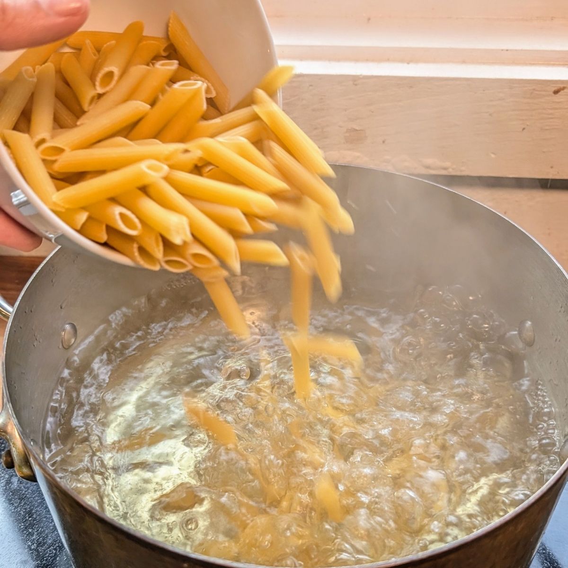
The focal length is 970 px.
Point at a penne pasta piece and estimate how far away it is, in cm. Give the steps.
Position in the image: (114, 156)
Opposite edges: (53, 165), (182, 148)
Size in the image = sqrt((182 - 53)^2 + (165 - 148)^2) = 130 px
Physical size: about 5.0 cm
Distance from the camera = focal length * physical size / size in the image = 970 * 5.0 / 130 = 37.3 cm
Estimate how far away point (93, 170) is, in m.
0.373
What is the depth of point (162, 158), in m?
0.373
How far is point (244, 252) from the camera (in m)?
0.385
